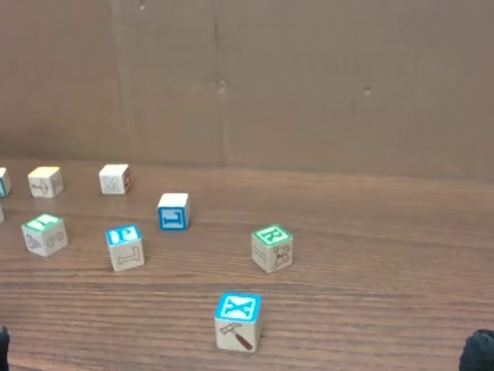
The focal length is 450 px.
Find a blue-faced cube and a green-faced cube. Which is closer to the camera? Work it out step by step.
Blue-faced cube: pixel (237, 325), depth ≈ 32.1 cm
Green-faced cube: pixel (46, 238), depth ≈ 45.0 cm
Depths: 32.1 < 45.0
Closer: blue-faced cube
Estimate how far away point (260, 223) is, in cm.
50.2
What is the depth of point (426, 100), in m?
0.55
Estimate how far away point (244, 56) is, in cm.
57.4
